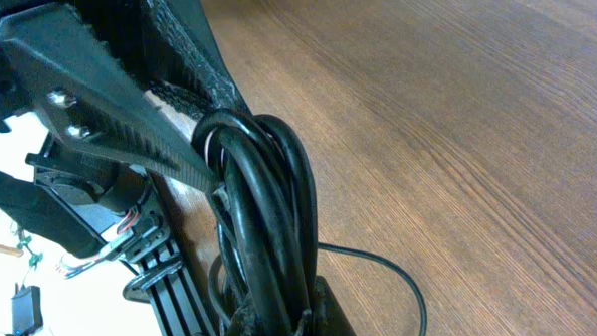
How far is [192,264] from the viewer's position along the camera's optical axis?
0.43 meters

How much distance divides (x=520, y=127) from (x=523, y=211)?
0.11 m

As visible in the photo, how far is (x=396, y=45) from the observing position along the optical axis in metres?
0.51

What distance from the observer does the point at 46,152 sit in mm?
337

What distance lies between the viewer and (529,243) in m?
0.34

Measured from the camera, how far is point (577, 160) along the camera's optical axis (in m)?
0.36

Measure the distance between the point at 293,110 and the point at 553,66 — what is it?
0.35 meters

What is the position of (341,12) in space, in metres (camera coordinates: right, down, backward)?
(0.075, -0.271, -0.572)

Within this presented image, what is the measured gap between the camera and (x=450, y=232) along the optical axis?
0.36 m

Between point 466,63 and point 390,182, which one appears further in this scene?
point 466,63

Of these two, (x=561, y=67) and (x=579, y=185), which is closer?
(x=579, y=185)

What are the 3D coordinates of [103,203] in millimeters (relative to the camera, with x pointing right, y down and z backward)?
(-250, 46, -414)

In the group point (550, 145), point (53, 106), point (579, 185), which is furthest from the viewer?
point (550, 145)

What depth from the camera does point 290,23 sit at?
592 millimetres

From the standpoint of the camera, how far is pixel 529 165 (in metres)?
0.38

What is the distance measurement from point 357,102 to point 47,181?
0.39m

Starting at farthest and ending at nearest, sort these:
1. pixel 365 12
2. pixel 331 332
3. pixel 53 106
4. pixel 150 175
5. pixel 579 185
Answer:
pixel 365 12, pixel 150 175, pixel 579 185, pixel 53 106, pixel 331 332

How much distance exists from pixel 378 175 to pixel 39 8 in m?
0.37

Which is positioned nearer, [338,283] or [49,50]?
[49,50]

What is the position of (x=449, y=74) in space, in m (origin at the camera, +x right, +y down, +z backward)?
(0.212, -0.131, -0.458)

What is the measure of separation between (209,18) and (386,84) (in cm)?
40.3

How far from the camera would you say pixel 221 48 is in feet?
2.01
